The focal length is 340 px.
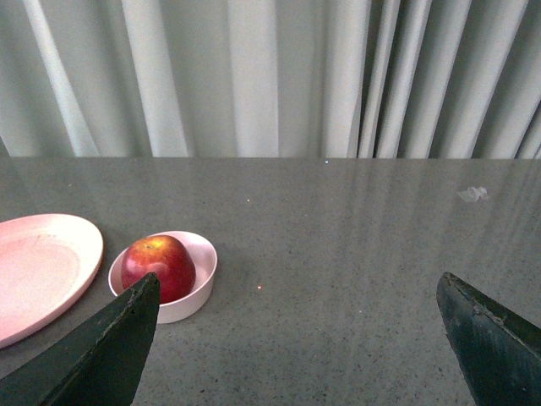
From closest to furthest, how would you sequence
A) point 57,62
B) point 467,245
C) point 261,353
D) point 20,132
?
point 261,353 → point 467,245 → point 57,62 → point 20,132

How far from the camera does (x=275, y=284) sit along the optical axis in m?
0.42

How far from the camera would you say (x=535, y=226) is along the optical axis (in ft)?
1.68

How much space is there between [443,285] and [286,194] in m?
0.51

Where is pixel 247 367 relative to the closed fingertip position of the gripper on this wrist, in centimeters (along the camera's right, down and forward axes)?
(-3.1, 13.3, 22.5)

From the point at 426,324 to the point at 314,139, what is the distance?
454mm

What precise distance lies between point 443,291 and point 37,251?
527 mm

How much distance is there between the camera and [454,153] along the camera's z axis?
27.55 inches

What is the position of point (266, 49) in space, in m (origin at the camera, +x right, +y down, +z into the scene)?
(-0.007, -0.279, 0.595)

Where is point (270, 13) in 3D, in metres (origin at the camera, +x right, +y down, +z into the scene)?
(0.000, -0.324, 0.561)

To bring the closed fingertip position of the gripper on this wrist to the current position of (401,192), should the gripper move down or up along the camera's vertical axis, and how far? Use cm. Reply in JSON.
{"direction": "up", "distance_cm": 4.9}

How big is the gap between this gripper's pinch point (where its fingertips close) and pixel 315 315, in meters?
0.30

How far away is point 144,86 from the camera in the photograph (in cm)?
65.3

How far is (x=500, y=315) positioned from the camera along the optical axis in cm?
7.8

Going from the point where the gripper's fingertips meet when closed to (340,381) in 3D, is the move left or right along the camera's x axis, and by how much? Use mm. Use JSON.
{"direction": "right", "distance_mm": 57}

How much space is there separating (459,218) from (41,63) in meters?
0.81

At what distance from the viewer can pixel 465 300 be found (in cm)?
8.7

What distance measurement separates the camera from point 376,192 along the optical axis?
60.5cm

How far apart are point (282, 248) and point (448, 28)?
0.46 m

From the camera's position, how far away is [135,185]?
24.84 inches

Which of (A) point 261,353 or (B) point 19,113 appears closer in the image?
(A) point 261,353

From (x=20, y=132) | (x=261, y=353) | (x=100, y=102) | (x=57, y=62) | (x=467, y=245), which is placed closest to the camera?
(x=261, y=353)

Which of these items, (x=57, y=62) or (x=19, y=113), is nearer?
(x=57, y=62)

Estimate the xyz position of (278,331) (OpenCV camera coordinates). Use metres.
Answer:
(0.008, 0.134, 0.359)

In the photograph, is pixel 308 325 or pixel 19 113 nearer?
pixel 308 325

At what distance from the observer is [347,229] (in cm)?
50.9

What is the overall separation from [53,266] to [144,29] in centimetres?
42.5
